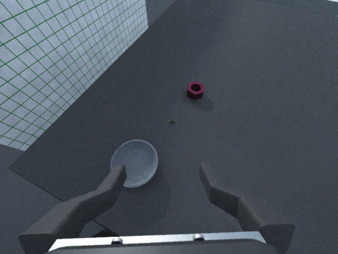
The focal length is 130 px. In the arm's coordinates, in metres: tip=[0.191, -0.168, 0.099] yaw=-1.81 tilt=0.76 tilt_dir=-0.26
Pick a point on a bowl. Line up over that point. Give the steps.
Bowl: pixel (136, 162)
Where the gripper would land if lowered vertically: (164, 180)
Gap right in the image ≈ -0.051 m
Gap up in the image ≈ 0.034 m
Image right, in the arm's axes = (cos(yaw), sin(yaw)) = (cos(-1.81), sin(-1.81)) = (-0.237, -0.972)
Image up, in the arm's axes = (-sin(yaw), cos(yaw)) = (0.972, -0.237)
Move = gap right × image right + gap up × image up = -0.051 × (-0.237, -0.972) + 0.034 × (0.972, -0.237) = (0.045, 0.042) m
New position = tip + move = (0.191, -0.168) + (0.045, 0.042) = (0.236, -0.126) m
Distance to move = √(0.045² + 0.042²) = 0.062 m
Lined up already (within 0.02 m)? 0.062 ≥ 0.02, so no
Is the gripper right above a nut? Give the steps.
Nut: pixel (195, 87)
Where the gripper would land if lowered vertically: (164, 180)
Gap right in the image ≈ 0.083 m
Gap up in the image ≈ 0.215 m
Image right, in the arm's axes = (cos(yaw), sin(yaw)) = (cos(-1.81), sin(-1.81)) = (-0.237, -0.972)
Image up, in the arm's axes = (-sin(yaw), cos(yaw)) = (0.972, -0.237)
Move = gap right × image right + gap up × image up = 0.083 × (-0.237, -0.972) + 0.215 × (0.972, -0.237) = (0.189, -0.132) m
New position = tip + move = (0.191, -0.168) + (0.189, -0.132) = (0.380, -0.300) m
Distance to move = √(0.189² + (-0.132)²) = 0.231 m
Lined up (within 0.02 m)? 0.231 ≥ 0.02, so no
